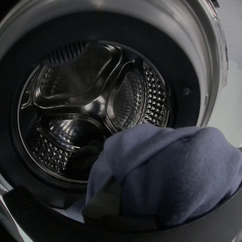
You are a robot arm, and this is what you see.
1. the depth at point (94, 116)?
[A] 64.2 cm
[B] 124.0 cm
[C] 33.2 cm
[C]
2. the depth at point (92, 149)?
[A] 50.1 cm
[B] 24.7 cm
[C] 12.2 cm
[B]
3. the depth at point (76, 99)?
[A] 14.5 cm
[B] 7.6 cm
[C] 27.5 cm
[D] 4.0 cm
[C]
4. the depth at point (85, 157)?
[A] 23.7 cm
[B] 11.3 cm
[A]
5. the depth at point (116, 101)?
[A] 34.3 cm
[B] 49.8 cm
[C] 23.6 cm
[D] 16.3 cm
[A]
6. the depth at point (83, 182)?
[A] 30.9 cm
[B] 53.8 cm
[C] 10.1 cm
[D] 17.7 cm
[D]
